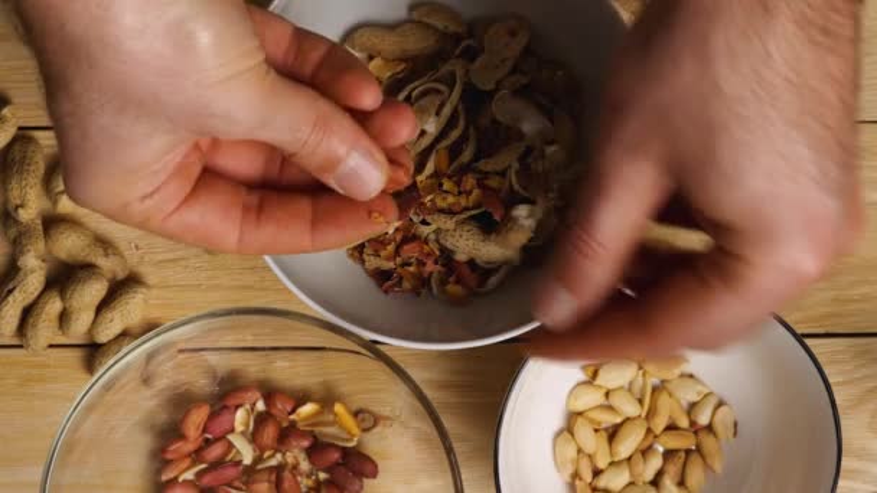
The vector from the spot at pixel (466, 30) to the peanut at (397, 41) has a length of 27 millimetres.
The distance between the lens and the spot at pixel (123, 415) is 557 millimetres.
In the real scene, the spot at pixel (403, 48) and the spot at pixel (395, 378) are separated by 124 millimetres, point to point.
